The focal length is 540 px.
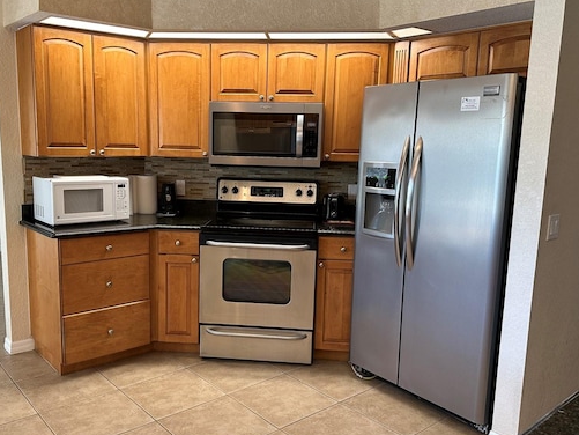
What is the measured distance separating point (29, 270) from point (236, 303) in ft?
4.79

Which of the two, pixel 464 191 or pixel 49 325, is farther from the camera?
pixel 49 325

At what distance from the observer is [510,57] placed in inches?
120

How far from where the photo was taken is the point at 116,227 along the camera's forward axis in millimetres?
3400

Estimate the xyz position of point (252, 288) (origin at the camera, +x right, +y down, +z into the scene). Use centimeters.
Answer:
(-24, 47, 352)

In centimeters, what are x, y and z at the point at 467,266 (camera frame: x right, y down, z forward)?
(89, 25, 273)

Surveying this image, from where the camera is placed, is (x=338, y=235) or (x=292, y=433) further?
(x=338, y=235)

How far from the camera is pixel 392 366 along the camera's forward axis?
3.16 metres

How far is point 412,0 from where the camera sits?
315 cm

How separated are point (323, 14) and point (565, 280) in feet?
6.73

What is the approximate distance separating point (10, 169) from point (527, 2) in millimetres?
3175

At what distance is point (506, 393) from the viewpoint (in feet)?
8.56

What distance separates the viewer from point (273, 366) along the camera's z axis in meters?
3.56

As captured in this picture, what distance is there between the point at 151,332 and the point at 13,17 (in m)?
2.19

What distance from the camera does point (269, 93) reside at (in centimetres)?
371

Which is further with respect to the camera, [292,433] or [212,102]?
[212,102]

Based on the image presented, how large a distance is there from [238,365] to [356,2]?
2.42 meters

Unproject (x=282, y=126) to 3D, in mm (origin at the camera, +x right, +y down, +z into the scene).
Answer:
(-49, -616, 3665)

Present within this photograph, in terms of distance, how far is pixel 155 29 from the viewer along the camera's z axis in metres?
3.45

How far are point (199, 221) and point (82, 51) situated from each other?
1337 millimetres

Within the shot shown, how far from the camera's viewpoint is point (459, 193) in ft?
8.97
